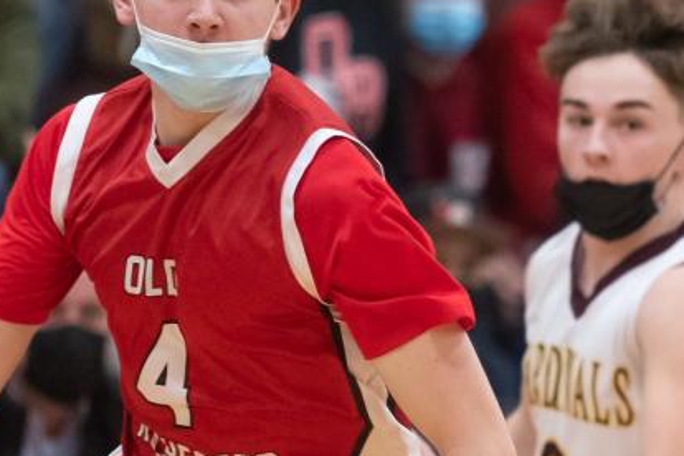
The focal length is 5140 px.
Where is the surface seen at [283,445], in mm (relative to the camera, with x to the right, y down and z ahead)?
(-90, 332, 7858)

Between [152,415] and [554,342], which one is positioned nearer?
[152,415]

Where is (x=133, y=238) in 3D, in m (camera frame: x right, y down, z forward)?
(-0.32, 0.02, 7.80)

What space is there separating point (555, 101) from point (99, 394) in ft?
11.1

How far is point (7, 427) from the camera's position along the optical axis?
11.7 m

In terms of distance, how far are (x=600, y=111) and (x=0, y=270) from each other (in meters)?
1.79

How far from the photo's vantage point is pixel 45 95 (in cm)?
1460

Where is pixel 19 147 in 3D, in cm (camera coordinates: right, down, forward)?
(-85, -21, 1361)

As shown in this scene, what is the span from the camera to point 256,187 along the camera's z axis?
7.62m

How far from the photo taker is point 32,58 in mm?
13700

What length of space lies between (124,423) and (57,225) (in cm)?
38

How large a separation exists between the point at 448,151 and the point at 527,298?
16.3 ft

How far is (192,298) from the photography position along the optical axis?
772 cm

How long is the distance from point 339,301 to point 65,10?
731 centimetres

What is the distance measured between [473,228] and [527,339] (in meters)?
3.61

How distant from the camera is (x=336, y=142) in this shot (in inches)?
299

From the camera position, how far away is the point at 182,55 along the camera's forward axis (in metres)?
7.54

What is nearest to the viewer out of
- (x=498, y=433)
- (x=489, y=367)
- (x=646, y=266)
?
(x=498, y=433)

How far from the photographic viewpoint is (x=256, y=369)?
776cm

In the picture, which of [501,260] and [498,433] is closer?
[498,433]

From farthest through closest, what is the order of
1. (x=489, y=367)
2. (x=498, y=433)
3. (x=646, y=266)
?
(x=489, y=367)
(x=646, y=266)
(x=498, y=433)

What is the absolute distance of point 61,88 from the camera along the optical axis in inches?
575

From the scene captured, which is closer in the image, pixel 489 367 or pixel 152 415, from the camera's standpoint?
pixel 152 415
